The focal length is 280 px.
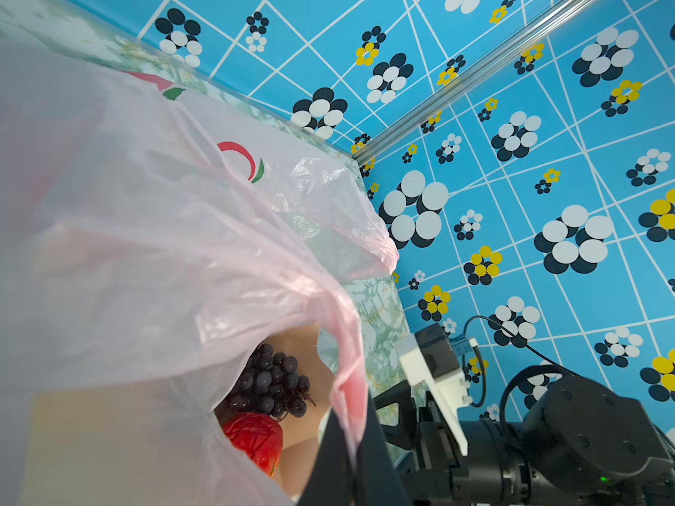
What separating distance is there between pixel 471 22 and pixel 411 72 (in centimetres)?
15.1

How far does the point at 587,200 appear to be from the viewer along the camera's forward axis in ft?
1.920

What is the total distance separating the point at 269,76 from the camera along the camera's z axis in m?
0.584

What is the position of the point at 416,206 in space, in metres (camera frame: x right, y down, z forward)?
(0.239, -0.132, 0.826)

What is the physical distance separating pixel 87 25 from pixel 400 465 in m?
0.619

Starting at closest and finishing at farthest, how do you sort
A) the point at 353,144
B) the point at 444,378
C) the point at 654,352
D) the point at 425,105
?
1. the point at 444,378
2. the point at 654,352
3. the point at 425,105
4. the point at 353,144

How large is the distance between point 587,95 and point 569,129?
73mm

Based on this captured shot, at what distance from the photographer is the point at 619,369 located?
21.98 inches

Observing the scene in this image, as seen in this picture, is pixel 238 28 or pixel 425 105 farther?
pixel 425 105

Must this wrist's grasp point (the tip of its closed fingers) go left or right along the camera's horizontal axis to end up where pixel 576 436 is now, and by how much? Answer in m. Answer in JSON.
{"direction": "right", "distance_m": 0.155}

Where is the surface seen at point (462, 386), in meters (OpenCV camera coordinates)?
(0.112, 0.110, 0.254)

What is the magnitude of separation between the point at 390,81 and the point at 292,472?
746mm

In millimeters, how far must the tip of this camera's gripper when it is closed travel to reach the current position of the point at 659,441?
234

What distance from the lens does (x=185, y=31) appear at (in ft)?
1.540

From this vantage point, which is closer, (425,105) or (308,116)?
(308,116)

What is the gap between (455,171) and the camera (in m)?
0.758

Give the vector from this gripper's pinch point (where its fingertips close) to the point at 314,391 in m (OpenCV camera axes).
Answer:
(-0.033, 0.133, 0.311)

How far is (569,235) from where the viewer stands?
0.606 m

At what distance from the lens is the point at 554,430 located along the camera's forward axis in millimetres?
196

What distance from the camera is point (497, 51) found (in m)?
0.666

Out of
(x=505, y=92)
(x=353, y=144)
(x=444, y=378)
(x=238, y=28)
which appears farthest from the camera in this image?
(x=353, y=144)

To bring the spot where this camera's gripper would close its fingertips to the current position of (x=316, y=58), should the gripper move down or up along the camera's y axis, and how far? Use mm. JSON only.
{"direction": "up", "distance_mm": 430}

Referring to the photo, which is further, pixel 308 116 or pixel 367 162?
pixel 367 162

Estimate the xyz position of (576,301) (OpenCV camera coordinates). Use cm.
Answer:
(52.2, 9.8, 59.9)

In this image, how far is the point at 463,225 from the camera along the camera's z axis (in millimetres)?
744

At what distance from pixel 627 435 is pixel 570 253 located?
0.543 m

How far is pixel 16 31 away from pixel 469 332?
917 mm
